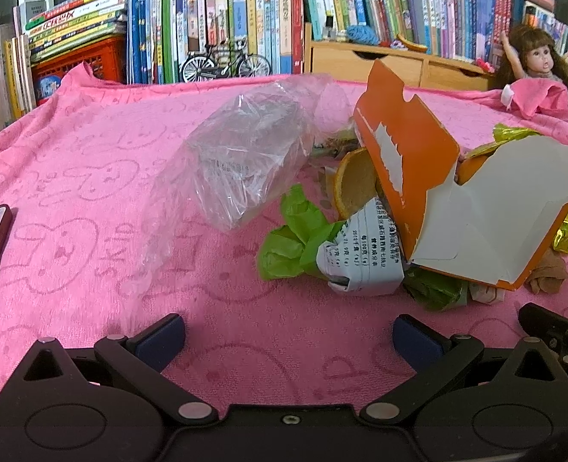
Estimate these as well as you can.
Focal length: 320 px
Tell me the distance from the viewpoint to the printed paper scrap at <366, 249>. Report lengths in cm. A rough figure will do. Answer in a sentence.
From the viewpoint of this photo, the printed paper scrap at <366, 249> is 12 centimetres away.
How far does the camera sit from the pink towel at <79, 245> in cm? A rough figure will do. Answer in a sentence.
The camera depth at the pink towel at <79, 245> is 20 centimetres.
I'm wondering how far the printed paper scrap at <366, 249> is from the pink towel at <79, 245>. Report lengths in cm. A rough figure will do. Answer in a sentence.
The segment joining the pink towel at <79, 245> and the printed paper scrap at <366, 249> has a length of 19 centimetres.
